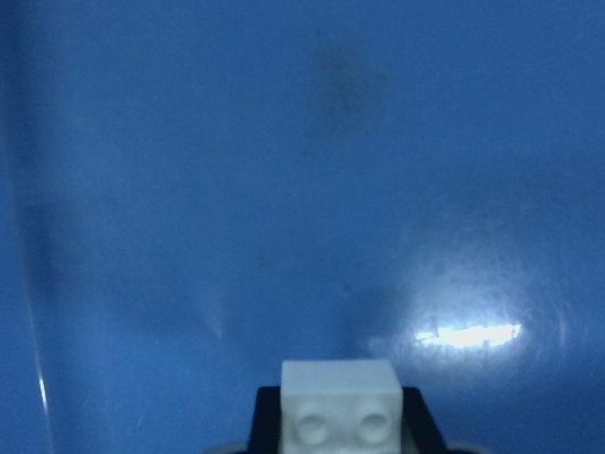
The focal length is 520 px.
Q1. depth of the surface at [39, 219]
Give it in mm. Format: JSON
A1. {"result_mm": 175}

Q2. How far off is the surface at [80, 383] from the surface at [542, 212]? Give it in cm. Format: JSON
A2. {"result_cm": 17.1}

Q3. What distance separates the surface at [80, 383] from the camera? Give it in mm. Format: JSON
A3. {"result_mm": 183}

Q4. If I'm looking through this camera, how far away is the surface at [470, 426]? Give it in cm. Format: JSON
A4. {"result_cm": 18.9}

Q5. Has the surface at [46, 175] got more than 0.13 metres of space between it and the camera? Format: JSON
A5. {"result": true}

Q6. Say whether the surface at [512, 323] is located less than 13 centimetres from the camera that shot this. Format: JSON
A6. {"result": false}

